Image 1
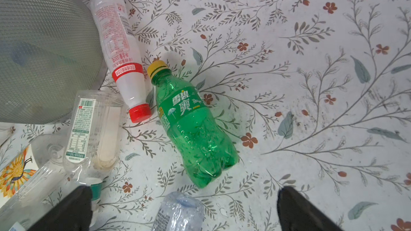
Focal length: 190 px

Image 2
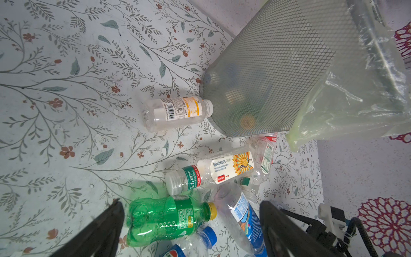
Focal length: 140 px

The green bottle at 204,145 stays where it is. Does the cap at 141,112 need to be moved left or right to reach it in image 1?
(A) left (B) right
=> B
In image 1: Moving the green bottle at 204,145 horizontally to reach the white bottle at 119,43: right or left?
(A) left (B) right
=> A
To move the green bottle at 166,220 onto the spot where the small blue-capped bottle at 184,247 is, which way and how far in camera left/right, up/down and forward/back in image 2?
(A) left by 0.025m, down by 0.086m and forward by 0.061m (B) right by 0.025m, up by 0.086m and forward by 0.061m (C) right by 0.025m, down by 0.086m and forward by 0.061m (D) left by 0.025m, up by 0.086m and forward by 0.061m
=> C
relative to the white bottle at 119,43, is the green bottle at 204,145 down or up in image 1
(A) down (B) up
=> A
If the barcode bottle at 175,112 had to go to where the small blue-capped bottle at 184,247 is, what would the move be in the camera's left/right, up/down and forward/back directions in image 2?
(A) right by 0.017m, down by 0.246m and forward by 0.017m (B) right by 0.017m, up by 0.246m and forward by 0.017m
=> A
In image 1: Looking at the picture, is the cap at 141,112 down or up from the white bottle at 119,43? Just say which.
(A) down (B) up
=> A
